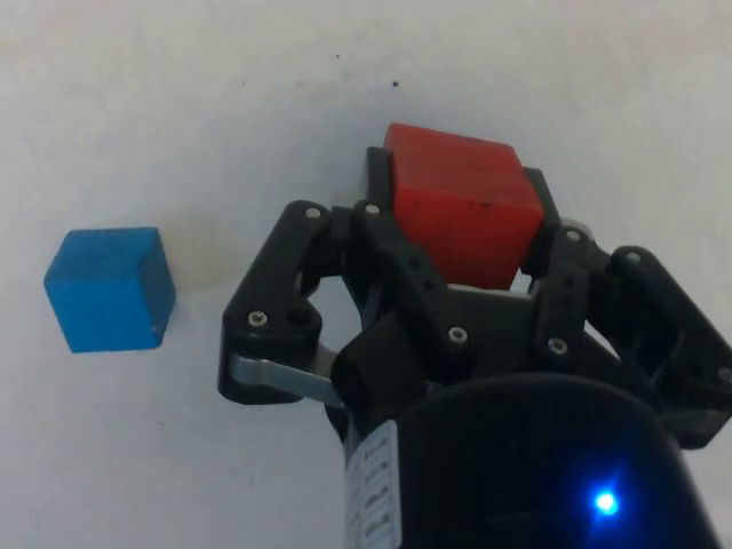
depth from camera for the blue cube at (112, 288)
Report lengths in m. Round it. Number only. 0.36
Does the blue cube at (112, 288) have a width larger than 0.2m? No.
